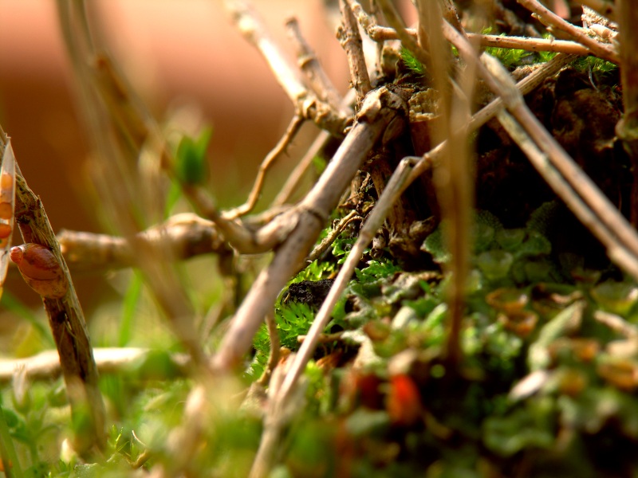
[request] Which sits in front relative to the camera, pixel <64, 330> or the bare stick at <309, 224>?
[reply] That's the bare stick at <309, 224>.
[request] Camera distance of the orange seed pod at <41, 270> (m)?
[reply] Close to 0.165 meters.
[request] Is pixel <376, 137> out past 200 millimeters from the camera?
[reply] no
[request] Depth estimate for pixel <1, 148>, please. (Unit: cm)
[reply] About 15.9 centimeters from the camera.
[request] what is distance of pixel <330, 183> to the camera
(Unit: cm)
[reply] The camera is 14.8 centimeters from pixel <330, 183>.
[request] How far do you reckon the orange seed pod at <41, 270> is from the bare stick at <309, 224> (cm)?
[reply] Close to 5.3 centimeters.
